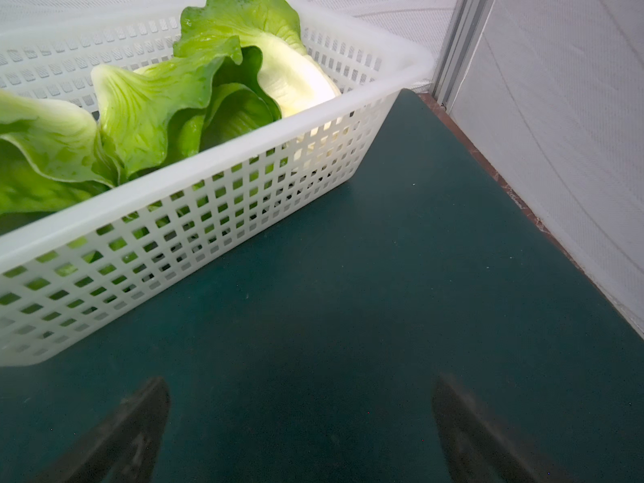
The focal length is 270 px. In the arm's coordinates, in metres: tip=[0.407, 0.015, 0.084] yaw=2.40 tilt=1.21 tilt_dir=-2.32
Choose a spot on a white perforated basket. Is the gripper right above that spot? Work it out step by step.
White perforated basket: pixel (160, 236)
Spot straight below the gripper: (295, 433)
Offset right in the picture ≈ -0.077 m
Offset up in the picture ≈ 0.076 m
Picture right, in the arm's axes = (cos(yaw), sin(yaw)) = (cos(2.40), sin(2.40)) = (-0.737, 0.675)
Picture up, in the arm's axes = (-sin(yaw), cos(yaw)) = (-0.675, -0.737)
Move = offset right × picture right + offset up × picture up = -0.077 × (-0.737, 0.675) + 0.076 × (-0.675, -0.737) = (0.005, -0.108) m
Goal = tip + move = (0.407, 0.015) + (0.005, -0.108) = (0.412, -0.093) m
Distance to move = √(0.005² + (-0.108)²) = 0.108 m
Lined up (within 0.02 m)? 0.108 ≥ 0.02, so no
